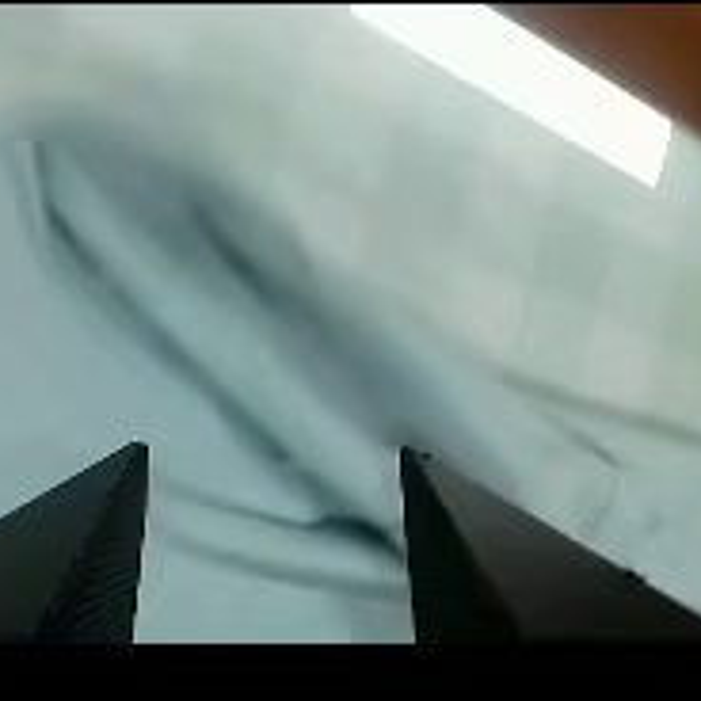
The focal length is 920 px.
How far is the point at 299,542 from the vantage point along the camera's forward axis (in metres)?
0.307

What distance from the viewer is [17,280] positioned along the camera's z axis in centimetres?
25.5

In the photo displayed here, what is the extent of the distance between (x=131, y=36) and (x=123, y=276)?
0.072 m

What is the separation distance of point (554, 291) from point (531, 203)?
3.6 centimetres

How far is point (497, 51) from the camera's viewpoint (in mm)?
341

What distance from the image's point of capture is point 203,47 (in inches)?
11.03

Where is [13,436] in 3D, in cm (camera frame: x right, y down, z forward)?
(-9.6, 2.5, 25.6)

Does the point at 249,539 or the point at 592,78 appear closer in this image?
the point at 249,539

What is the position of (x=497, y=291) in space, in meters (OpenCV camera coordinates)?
(0.055, -0.022, 0.349)

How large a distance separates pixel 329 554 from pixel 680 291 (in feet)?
0.639

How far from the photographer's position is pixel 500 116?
1.126ft

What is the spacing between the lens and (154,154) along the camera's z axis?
0.273 metres

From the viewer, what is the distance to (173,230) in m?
0.278

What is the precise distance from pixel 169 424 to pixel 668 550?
23.3 cm

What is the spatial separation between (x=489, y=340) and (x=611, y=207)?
8.1 centimetres

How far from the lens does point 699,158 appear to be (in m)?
0.401

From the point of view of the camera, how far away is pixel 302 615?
1.013ft

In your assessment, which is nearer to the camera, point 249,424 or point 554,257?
point 249,424

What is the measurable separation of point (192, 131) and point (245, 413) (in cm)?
9.1

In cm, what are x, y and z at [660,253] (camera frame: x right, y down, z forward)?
(13.0, -4.1, 39.2)
